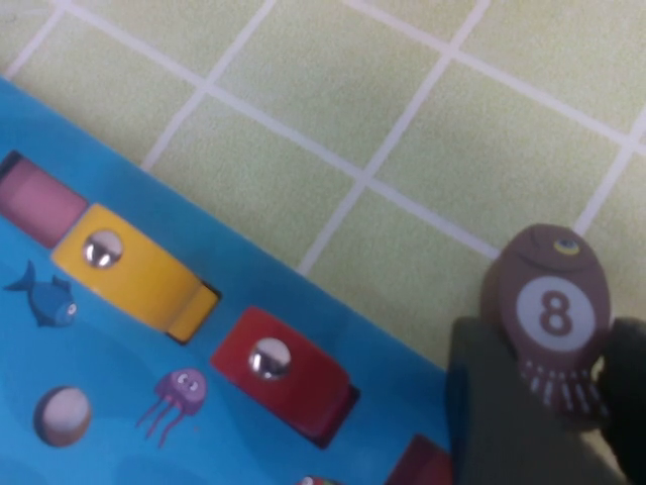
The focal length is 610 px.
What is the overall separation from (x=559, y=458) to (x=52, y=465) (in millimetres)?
106

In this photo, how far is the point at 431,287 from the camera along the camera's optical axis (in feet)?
0.462

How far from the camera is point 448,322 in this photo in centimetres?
13.8

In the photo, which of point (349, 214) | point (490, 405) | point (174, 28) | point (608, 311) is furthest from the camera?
point (174, 28)

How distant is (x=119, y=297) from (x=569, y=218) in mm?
101

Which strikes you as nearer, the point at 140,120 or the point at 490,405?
the point at 490,405

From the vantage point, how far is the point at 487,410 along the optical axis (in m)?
0.079

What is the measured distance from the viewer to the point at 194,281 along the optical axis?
0.119m

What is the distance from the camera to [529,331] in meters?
0.121

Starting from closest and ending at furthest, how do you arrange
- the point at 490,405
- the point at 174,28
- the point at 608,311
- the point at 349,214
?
the point at 490,405, the point at 608,311, the point at 349,214, the point at 174,28

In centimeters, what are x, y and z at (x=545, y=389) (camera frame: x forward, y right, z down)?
(11.7, 4.4, 2.7)

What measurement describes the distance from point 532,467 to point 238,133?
114mm

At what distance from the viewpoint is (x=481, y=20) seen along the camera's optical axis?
0.160 metres

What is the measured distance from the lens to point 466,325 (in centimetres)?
11.1

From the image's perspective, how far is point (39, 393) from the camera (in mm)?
135

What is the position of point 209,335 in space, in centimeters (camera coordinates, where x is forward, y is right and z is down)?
(13.5, -2.3, 1.9)

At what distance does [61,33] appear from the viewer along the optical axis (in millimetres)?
171

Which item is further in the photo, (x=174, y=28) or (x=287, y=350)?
(x=174, y=28)

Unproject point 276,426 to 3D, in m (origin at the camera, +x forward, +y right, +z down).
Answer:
(0.128, -0.008, 0.037)

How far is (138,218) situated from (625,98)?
121mm

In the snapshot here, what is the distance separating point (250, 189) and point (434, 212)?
45mm

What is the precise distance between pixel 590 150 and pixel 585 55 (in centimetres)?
2.6

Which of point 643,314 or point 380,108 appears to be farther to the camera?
point 380,108
